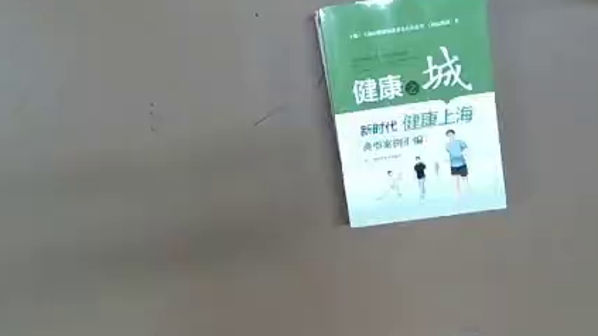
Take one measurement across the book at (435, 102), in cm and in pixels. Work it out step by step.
Physical size ~ 17.2 cm
Edges: (333, 116), (493, 95)
Size in pixels = sqrt((493 - 333)**2 + (116 - 95)**2) = 161 px
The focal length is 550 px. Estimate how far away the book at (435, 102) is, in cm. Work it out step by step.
Depth = focal length * physical size / size in pixels = 550 * 17.2 / 161 = 58.8 cm
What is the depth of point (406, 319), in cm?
66.2
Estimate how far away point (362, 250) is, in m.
0.648
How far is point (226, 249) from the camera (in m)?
0.647
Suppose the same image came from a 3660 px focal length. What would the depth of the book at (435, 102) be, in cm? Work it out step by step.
Depth = focal length * physical size / size in pixels = 3660 * 17.2 / 161 = 391.0 cm
